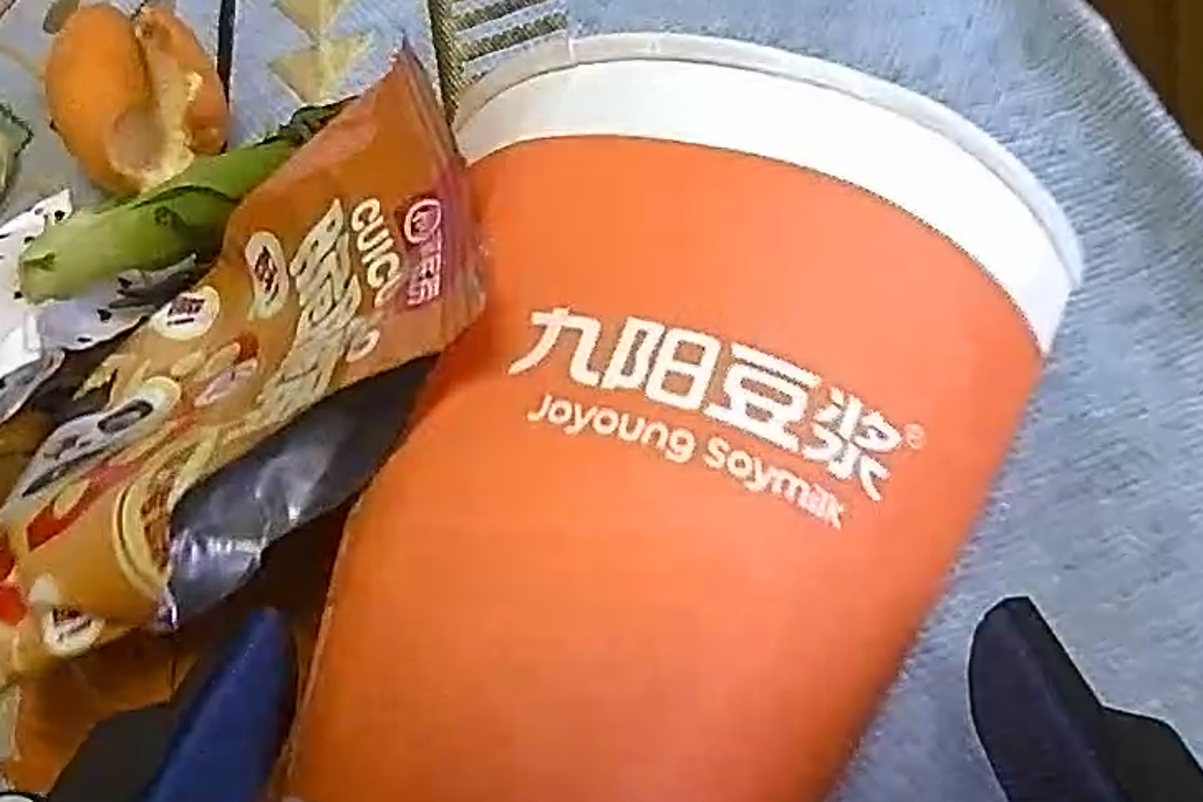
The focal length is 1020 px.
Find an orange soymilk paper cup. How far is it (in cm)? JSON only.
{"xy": [663, 542], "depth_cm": 10.0}
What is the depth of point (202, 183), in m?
0.171
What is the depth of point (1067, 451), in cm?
14.5
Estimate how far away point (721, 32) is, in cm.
20.2
